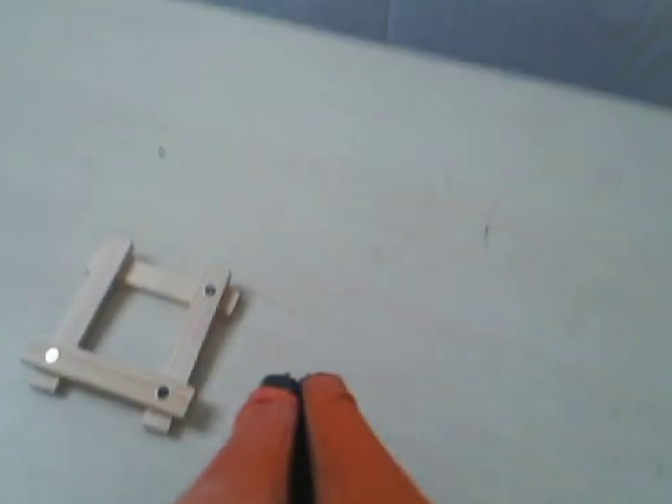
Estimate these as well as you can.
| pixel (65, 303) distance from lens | 44.0 cm |
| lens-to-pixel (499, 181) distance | 52.3 cm |
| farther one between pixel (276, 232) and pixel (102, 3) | pixel (102, 3) |
